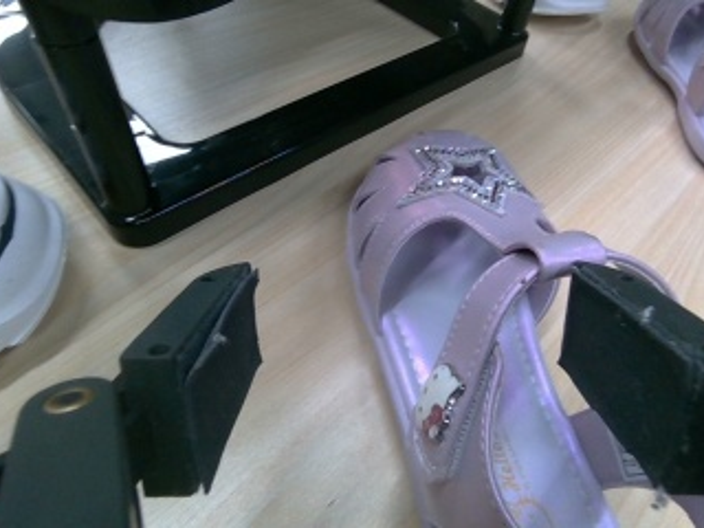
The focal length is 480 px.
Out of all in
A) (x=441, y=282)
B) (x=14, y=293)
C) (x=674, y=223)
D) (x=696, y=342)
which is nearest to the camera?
(x=696, y=342)

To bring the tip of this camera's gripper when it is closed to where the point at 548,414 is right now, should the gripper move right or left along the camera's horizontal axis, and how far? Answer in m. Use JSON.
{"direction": "right", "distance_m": 0.044}

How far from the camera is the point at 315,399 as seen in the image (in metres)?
0.156

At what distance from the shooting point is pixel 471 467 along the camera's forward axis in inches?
3.88

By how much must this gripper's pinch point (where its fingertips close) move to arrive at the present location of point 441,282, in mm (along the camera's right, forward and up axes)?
(19, 60, 0)

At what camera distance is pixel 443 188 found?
15.2 centimetres

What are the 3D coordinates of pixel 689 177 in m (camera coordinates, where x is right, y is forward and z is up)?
(0.178, 0.244, 0.046)

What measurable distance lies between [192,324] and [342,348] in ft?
0.331

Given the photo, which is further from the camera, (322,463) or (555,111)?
(555,111)

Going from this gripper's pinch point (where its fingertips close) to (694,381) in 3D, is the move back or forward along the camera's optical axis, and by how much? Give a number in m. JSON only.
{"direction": "back", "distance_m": 0.048}

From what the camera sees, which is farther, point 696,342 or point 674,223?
point 674,223

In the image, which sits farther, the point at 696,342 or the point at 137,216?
the point at 137,216

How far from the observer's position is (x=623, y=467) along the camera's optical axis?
104 mm

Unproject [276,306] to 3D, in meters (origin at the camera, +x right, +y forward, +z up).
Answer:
(-0.028, 0.175, -0.016)

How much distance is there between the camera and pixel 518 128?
9.99 inches

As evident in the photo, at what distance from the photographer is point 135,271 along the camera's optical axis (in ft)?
0.585

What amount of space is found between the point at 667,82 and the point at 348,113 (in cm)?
21.3

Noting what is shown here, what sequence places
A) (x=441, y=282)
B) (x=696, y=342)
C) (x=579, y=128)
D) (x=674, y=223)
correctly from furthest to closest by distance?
1. (x=579, y=128)
2. (x=674, y=223)
3. (x=441, y=282)
4. (x=696, y=342)

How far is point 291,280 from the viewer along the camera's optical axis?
18.3 cm

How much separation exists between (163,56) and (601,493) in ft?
0.915

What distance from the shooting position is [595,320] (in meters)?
0.086

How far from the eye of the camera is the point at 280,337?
0.168 metres

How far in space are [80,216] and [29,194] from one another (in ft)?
0.108

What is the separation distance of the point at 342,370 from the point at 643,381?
0.104 meters

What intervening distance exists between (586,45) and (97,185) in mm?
314

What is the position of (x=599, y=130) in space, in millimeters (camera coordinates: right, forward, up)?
(138, 261, 74)

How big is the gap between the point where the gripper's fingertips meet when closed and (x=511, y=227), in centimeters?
3.2
